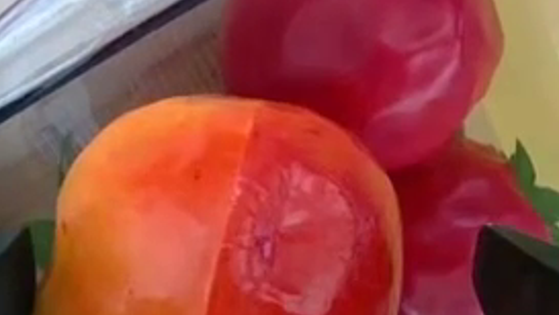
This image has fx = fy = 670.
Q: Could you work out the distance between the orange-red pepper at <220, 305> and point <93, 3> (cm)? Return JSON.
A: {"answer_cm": 5.6}
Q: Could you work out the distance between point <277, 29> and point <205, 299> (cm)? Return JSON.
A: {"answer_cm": 7.7}
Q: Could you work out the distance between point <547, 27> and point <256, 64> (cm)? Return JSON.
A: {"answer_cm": 13.4}
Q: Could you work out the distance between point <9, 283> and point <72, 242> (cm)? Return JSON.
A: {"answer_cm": 1.1}
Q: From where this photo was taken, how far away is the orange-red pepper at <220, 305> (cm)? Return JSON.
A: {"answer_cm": 9.0}
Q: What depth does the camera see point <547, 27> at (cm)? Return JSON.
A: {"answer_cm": 24.2}
